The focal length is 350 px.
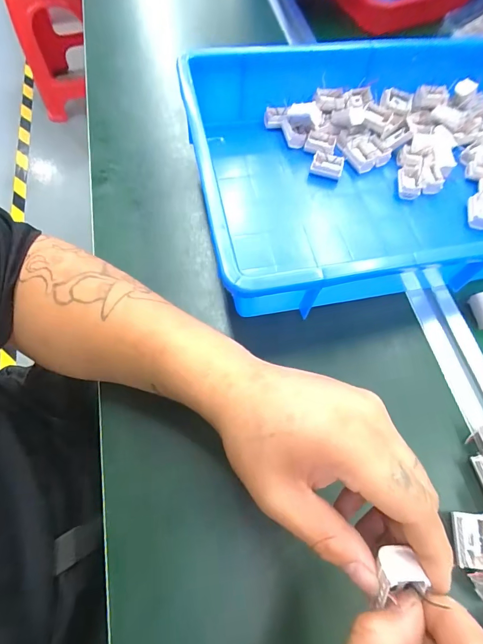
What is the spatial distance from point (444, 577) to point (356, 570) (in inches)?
1.50

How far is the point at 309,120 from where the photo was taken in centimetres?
37.8

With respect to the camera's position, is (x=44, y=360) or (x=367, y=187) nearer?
(x=44, y=360)

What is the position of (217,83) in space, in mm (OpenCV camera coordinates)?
(-25, -252, 370)

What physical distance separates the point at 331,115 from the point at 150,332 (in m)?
0.343

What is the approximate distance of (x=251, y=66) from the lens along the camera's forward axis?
14.30 inches

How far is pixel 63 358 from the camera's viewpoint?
0.853 ft

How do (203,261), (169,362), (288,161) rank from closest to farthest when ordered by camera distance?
(169,362)
(203,261)
(288,161)

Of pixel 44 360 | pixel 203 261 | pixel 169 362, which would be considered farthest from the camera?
pixel 203 261

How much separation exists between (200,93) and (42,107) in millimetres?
1654

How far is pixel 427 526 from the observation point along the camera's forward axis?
6.08 inches

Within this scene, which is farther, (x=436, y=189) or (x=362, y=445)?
(x=436, y=189)

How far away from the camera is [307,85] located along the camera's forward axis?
0.401m

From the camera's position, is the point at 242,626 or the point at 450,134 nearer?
the point at 242,626

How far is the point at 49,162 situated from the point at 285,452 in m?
2.202

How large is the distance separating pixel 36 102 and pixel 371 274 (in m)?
2.010

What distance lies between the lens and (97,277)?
0.867 ft

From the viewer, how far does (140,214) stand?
39.1cm

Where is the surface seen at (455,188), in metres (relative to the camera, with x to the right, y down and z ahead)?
(0.240, -0.149, 0.391)

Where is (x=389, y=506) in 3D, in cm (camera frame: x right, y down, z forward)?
(6.6, 8.3, 15.7)

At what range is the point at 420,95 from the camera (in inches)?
16.37

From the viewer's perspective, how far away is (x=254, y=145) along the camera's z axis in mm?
412

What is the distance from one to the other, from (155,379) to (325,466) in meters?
0.122
